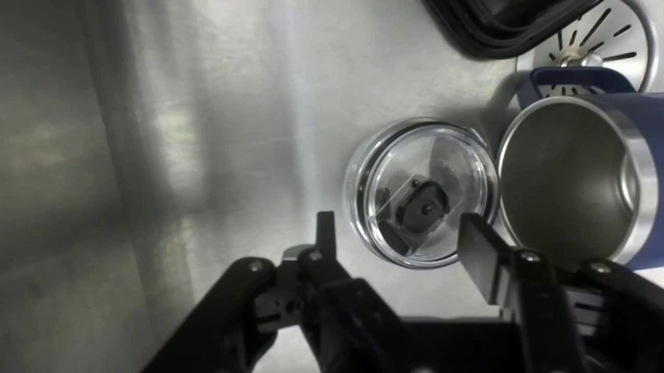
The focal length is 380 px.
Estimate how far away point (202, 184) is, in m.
0.20
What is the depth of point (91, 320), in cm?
19.3
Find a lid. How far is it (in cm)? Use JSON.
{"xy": [404, 196], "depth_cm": 20.2}
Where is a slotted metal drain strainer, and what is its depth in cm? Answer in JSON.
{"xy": [603, 40], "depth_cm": 23.6}
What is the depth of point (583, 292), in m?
0.11
